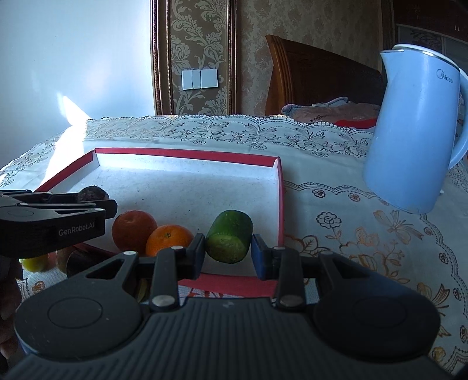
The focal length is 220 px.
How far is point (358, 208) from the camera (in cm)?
23.7
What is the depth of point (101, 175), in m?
0.31
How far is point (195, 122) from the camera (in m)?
0.56
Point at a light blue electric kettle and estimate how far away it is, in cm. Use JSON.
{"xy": [411, 153], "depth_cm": 20.8}
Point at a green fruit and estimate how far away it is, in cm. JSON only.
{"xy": [230, 234], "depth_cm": 13.0}
